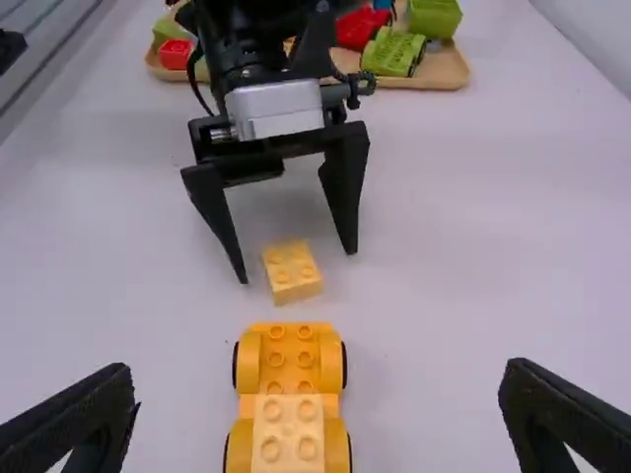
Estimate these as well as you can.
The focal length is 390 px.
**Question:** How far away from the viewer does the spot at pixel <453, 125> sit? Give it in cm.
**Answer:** 40.5 centimeters

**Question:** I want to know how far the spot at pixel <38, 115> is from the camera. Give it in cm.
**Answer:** 37.9 centimeters

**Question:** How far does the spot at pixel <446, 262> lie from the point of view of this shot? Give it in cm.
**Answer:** 28.8 centimeters

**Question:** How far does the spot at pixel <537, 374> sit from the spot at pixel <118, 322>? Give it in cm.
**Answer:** 23.8 centimeters

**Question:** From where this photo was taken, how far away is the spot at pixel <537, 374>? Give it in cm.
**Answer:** 8.0 centimeters

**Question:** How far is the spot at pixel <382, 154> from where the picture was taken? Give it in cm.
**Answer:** 36.8 centimeters

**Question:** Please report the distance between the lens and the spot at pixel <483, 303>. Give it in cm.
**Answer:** 26.7 centimeters

